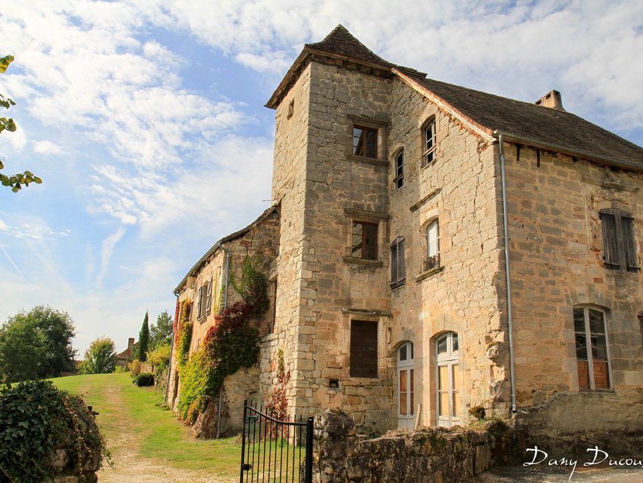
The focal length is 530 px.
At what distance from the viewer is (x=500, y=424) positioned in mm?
9435

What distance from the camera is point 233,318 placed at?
1587cm

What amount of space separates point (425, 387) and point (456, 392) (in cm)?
105

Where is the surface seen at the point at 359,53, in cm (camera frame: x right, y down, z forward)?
(118, -592, 1659)

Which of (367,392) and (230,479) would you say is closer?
(230,479)

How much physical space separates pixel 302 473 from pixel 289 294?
7.33m

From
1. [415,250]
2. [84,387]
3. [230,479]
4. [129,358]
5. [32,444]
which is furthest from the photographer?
[129,358]

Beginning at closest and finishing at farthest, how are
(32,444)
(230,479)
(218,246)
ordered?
(32,444) → (230,479) → (218,246)

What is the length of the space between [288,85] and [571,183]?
32.6ft

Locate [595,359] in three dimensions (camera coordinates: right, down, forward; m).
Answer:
(5.57, 2.39, 10.69)

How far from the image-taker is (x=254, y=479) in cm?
900

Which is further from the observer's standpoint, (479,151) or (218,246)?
(218,246)

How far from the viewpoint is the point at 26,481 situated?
550cm

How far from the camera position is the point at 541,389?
393 inches

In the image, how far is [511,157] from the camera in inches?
435

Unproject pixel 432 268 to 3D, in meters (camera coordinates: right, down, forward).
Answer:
(2.65, 0.64, 12.55)

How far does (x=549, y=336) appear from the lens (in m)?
10.3

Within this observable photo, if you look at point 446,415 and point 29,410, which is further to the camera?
point 446,415

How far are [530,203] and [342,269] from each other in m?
5.37

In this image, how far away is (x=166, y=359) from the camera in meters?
26.3

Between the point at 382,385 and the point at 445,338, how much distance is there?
269 centimetres

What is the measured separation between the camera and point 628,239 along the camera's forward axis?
11.8 m

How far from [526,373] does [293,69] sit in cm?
1159
